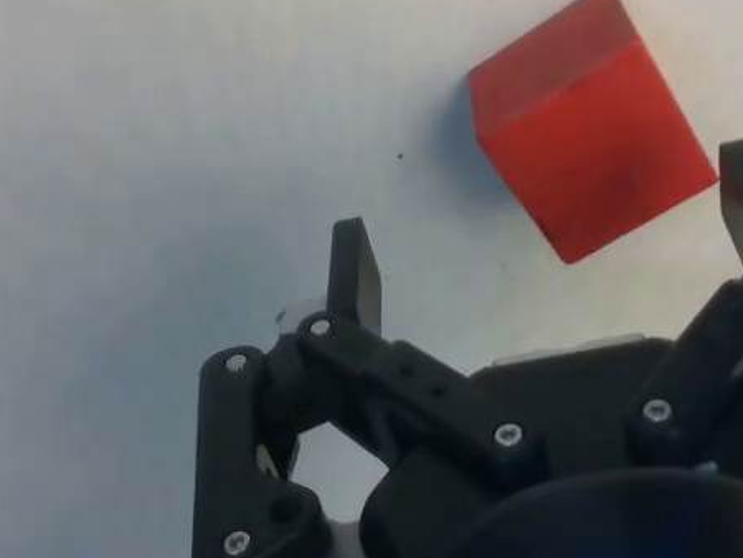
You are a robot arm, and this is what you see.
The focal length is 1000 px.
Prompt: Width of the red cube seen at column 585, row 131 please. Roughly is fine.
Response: 0.05 m.

